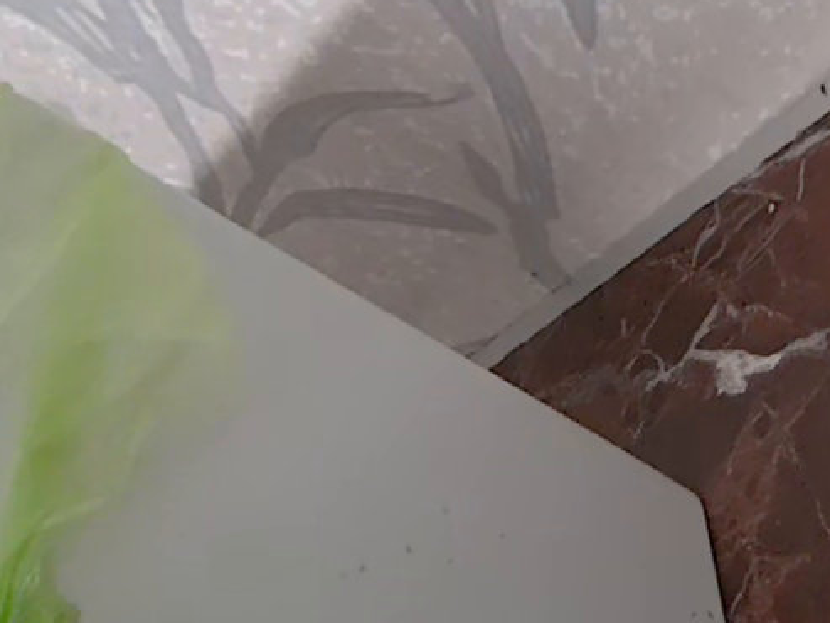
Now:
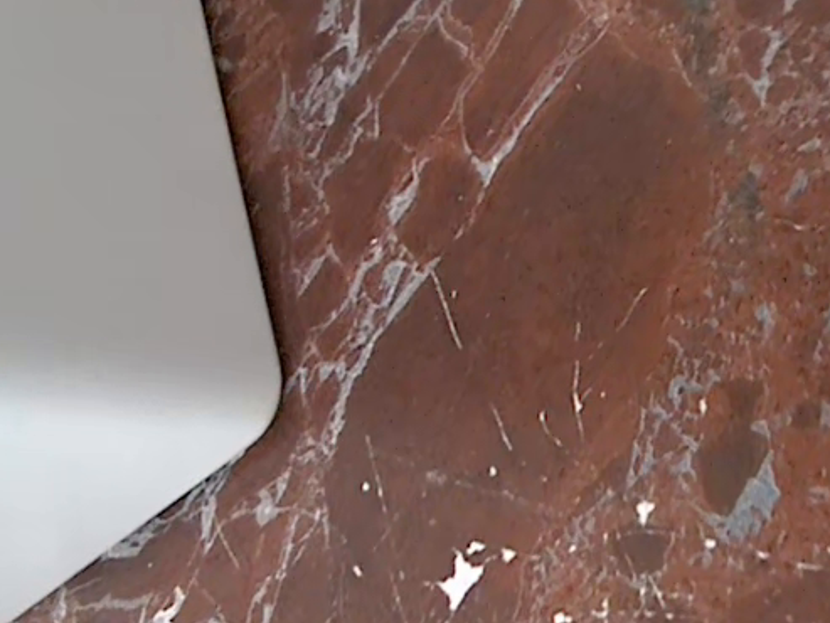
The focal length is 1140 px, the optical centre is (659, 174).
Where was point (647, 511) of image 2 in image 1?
out of view
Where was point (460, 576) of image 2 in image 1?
out of view
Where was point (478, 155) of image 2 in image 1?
out of view
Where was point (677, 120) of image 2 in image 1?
out of view
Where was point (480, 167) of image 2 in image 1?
out of view
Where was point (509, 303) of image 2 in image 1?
out of view
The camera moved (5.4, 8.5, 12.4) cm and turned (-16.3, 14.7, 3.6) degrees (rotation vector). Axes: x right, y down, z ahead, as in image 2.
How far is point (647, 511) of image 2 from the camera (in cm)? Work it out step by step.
In image 1: out of view, so can't triangulate
Depth ≈ 24.0 cm
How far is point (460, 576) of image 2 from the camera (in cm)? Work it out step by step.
In image 1: out of view, so can't triangulate
Depth ≈ 26.1 cm
